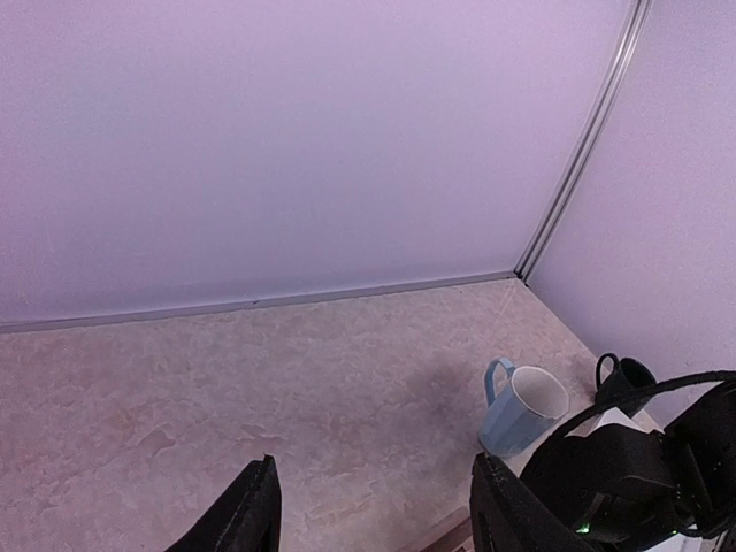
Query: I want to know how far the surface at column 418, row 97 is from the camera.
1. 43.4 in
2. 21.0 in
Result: 2
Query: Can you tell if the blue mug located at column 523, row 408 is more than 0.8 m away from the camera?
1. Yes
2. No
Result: 2
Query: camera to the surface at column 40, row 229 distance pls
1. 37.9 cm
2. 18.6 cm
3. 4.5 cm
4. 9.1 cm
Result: 1
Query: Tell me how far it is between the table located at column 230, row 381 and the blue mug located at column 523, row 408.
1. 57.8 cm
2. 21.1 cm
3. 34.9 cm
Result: 3
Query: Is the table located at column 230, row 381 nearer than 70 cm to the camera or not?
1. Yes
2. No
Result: 1
